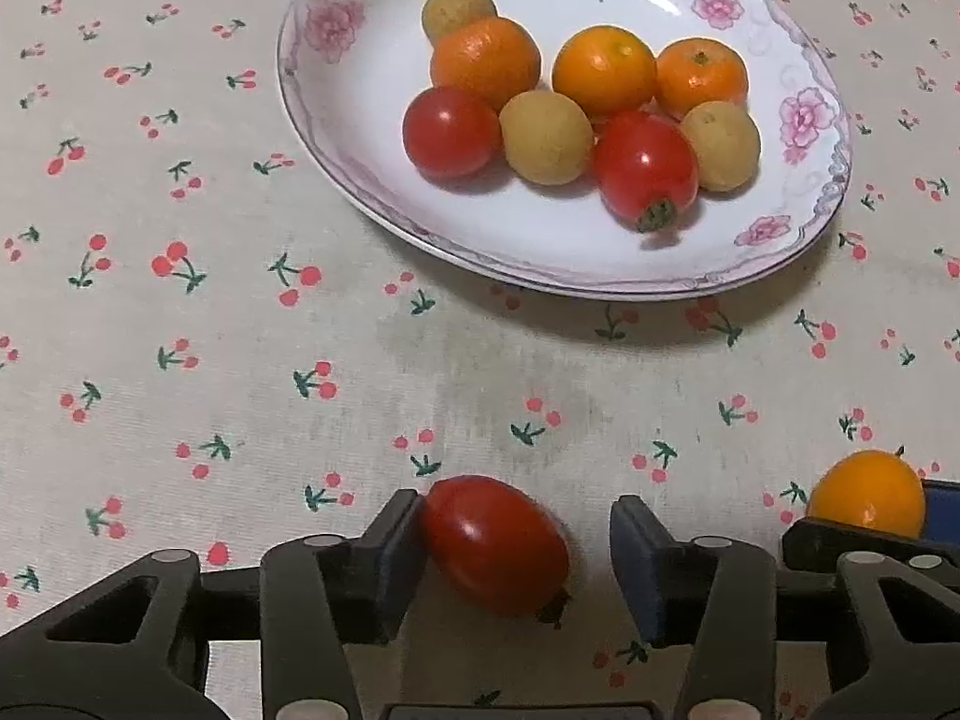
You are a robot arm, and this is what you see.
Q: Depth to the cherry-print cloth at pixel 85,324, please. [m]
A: 0.176 m
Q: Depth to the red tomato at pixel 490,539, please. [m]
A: 0.141 m
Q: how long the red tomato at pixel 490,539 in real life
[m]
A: 0.036 m
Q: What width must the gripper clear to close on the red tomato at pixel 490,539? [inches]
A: 1.0 in
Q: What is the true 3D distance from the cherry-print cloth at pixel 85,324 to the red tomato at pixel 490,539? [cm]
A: 13.4 cm
